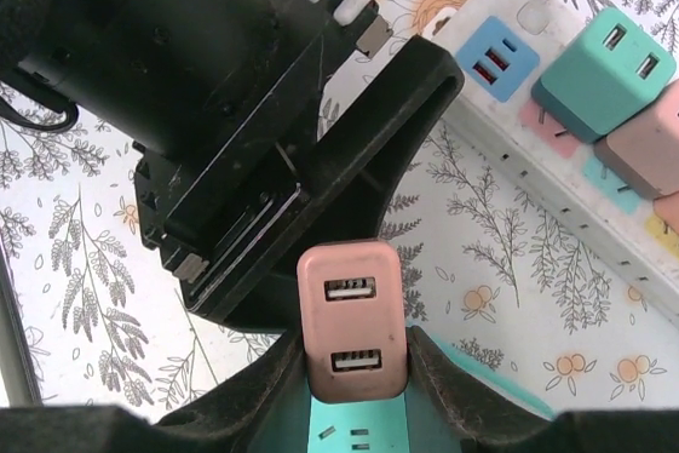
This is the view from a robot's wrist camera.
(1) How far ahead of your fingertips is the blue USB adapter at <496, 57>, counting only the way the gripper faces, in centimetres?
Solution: 15.2 cm more.
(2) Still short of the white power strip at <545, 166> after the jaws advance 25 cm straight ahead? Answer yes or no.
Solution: No.
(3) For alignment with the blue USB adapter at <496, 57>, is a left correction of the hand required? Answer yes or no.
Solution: No.
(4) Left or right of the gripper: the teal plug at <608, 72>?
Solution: Pretty sure it's right.
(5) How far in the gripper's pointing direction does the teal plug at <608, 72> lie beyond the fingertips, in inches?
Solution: About 4.2 in along the axis.
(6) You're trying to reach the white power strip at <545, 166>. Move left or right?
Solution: I'm going with right.
